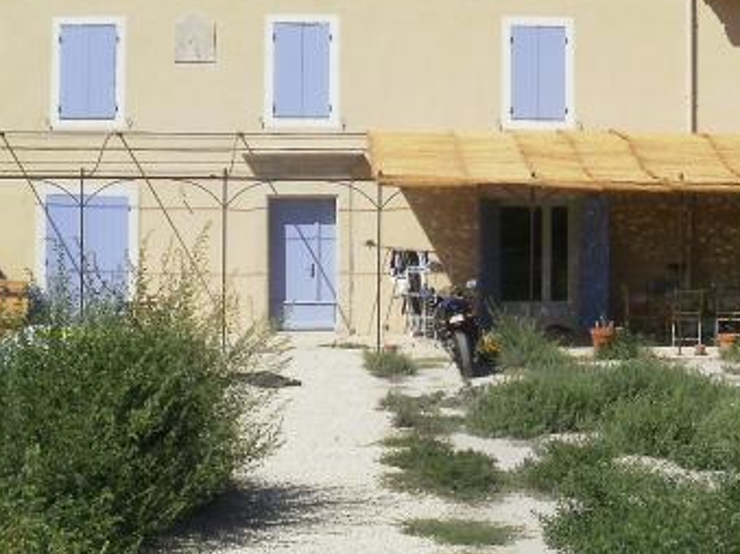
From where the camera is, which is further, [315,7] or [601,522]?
[315,7]

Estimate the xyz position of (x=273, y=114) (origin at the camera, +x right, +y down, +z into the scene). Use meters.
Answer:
(-1.28, -2.17, 17.57)

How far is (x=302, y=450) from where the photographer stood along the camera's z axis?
32.3 feet

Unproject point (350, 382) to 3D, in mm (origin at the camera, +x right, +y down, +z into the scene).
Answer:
(-194, 1068, 13649)

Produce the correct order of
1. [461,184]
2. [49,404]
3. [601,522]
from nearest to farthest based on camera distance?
[601,522]
[49,404]
[461,184]

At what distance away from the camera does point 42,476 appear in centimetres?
640

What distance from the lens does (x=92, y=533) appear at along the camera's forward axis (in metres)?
6.34

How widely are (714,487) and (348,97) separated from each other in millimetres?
11981

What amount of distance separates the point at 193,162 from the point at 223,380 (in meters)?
10.5

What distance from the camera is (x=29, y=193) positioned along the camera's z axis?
17.7 meters

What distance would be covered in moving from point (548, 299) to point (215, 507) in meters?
10.6

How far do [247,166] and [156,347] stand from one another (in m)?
10.6

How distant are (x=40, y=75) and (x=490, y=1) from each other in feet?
20.1

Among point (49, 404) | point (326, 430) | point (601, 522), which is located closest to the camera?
point (601, 522)

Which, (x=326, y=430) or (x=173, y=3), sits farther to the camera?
(x=173, y=3)

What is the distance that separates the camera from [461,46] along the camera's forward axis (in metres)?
17.5

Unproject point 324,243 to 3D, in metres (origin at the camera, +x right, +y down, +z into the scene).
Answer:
(-0.61, -0.46, 17.72)

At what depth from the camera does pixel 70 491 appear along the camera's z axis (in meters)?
6.60

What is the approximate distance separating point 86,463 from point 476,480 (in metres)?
2.84

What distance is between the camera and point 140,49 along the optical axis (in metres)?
17.6

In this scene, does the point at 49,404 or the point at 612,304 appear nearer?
the point at 49,404

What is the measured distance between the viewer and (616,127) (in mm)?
17598

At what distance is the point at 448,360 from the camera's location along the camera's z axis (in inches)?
617
